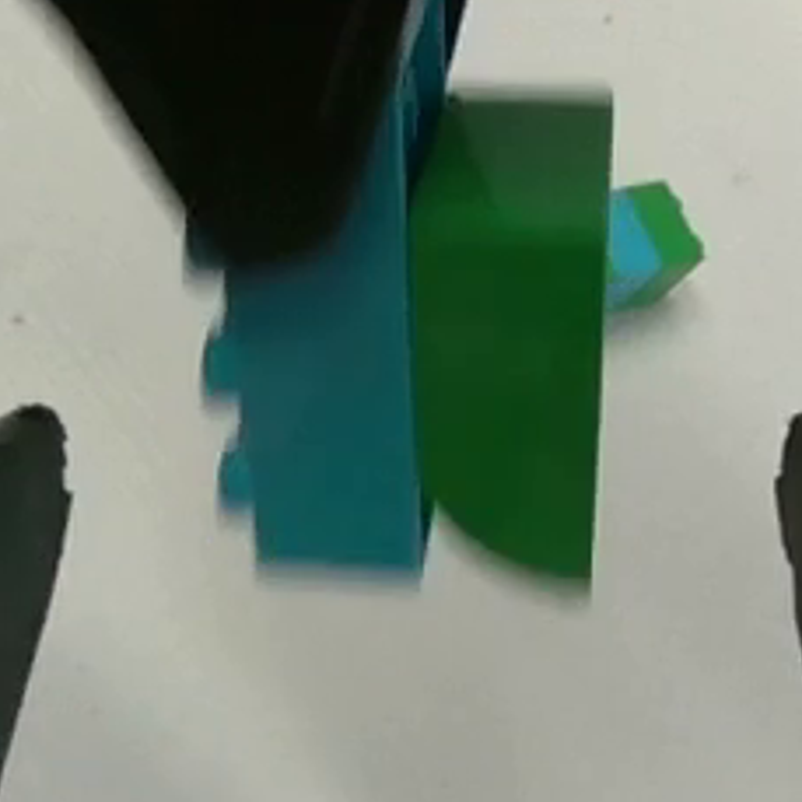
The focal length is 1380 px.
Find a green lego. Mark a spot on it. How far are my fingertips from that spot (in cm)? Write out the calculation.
Where the fingertips would meet: at (416, 447), depth ≈ 14.9 cm
Green lego: at (513, 197), depth ≈ 13.4 cm
Ahead = object depth - fingertip depth = 13.4 - 14.9 = -1.5 cm
Right of the fingertips ≈ 1.0 cm
Down from the fingertips ≈ -2.6 cm
Total distance = √(ahead² + right² + down²) = √((-1.5)² + 1.0² + (-2.6)²) = 3.2 cm
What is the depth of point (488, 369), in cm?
13.6
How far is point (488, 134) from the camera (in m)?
0.145
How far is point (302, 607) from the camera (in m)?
0.377
